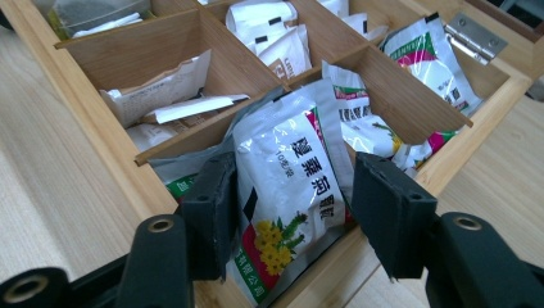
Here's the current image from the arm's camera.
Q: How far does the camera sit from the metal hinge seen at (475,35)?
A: The camera's distance to the metal hinge seen at (475,35) comes out to 19 centimetres.
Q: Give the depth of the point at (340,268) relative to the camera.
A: Looking through the camera, the point at (340,268) is about 9 centimetres away.
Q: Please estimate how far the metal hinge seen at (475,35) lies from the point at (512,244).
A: Measured in 3D, the distance from the metal hinge seen at (475,35) to the point at (512,244) is 15 centimetres.
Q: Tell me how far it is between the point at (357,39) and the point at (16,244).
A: The distance of the point at (357,39) from the point at (16,244) is about 22 centimetres.
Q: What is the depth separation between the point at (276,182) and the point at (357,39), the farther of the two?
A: From the camera, the point at (357,39) is more distant than the point at (276,182) by 6 centimetres.
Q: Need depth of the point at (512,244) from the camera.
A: In camera coordinates, the point at (512,244) has a depth of 20 centimetres.
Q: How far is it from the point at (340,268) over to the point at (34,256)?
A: Going straight from the point at (340,268) to the point at (34,256) covers 15 centimetres.
